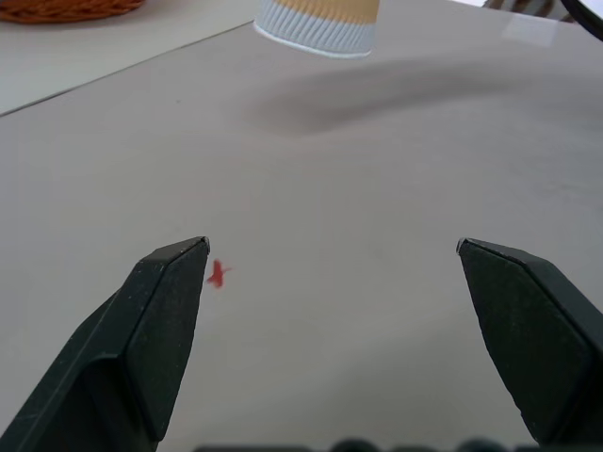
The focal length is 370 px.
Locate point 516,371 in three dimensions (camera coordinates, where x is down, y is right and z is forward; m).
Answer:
(0.030, 0.043, 0.075)

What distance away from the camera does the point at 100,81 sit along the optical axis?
326 mm

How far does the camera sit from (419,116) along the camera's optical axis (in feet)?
1.010

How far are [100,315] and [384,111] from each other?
29.0 centimetres

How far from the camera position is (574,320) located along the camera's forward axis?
0.062 metres

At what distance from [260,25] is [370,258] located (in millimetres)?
178

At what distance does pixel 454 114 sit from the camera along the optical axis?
0.314 metres

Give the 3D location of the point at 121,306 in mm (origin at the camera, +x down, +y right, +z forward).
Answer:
(14, -31, 64)

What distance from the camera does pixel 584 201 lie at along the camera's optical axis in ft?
0.777

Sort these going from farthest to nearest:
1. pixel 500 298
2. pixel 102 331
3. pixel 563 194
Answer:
pixel 563 194 > pixel 500 298 > pixel 102 331

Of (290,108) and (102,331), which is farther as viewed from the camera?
(290,108)

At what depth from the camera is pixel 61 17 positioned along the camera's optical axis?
1.368ft

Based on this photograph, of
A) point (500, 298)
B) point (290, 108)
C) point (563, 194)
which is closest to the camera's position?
point (500, 298)

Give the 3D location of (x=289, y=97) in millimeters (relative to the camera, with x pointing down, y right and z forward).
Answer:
(-108, -11, 318)

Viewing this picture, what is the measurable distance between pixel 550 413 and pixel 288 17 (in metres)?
0.250

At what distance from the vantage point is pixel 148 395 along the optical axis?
0.211 feet

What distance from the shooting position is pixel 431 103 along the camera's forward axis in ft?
1.070

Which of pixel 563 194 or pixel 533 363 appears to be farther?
pixel 563 194

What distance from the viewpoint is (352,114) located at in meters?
0.304

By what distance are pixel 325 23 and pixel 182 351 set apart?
9.20 inches

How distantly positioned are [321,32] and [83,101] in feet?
0.650

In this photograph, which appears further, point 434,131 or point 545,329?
point 434,131
